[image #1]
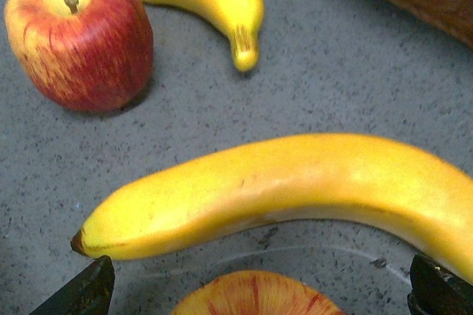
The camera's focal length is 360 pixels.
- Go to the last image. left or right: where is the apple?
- left
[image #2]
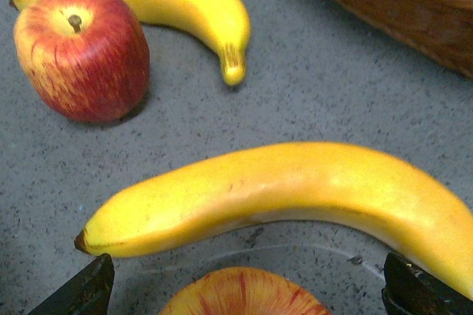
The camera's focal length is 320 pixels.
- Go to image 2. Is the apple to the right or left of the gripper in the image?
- left
